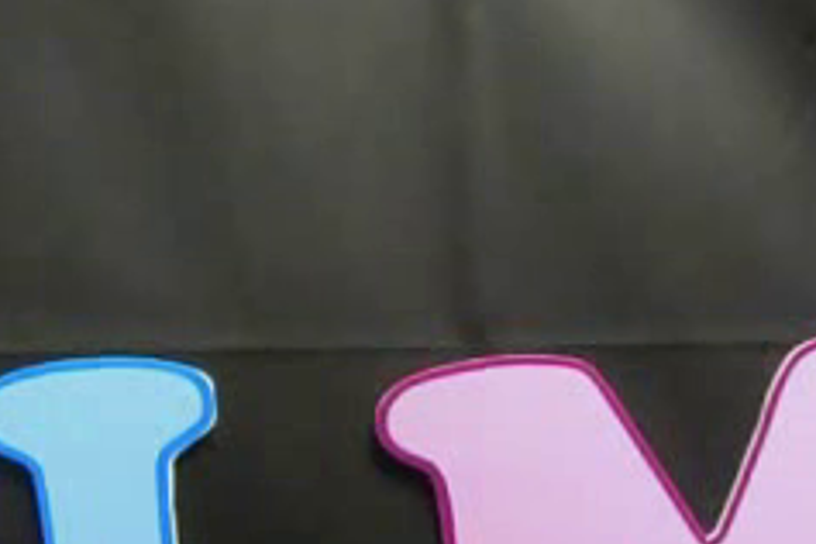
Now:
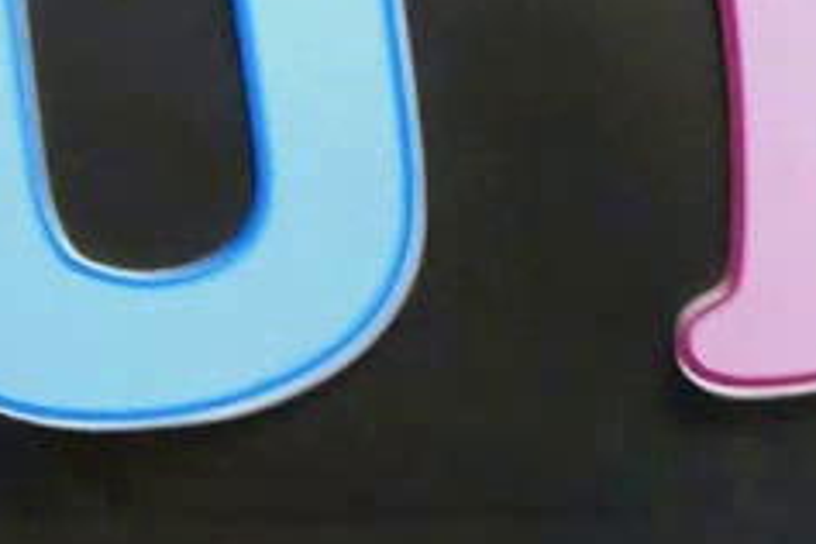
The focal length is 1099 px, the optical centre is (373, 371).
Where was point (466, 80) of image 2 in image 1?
out of view
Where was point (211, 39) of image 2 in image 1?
out of view
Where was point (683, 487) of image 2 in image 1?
out of view
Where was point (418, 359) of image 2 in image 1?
out of view
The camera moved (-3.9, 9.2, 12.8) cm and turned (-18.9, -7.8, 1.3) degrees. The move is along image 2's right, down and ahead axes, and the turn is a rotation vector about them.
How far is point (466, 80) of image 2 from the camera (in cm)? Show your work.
Same point in image 1: out of view, so can't triangulate
Depth by eye: about 48.5 cm
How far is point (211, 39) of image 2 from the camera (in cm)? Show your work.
Same point in image 1: out of view, so can't triangulate
Depth by eye: about 48.9 cm
